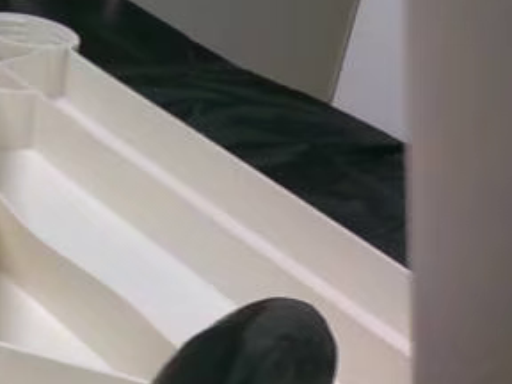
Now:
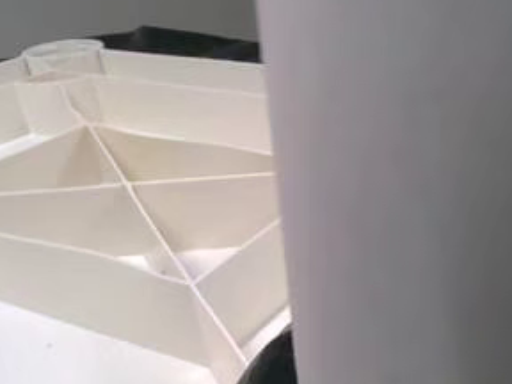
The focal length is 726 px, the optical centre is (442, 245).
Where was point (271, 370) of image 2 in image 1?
on the gripper
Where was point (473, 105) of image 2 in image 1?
out of view
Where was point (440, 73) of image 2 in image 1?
out of view
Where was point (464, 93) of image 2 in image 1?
out of view
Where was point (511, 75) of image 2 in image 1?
out of view
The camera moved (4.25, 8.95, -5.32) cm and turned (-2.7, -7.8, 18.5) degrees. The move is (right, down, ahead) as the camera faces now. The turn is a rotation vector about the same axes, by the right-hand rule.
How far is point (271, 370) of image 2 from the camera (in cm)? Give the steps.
Same point in image 1: it moves with the camera, so can't triangulate
Depth ≈ 7.2 cm
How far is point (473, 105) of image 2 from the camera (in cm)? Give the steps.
Same point in image 1: out of view, so can't triangulate
Depth ≈ 4.7 cm
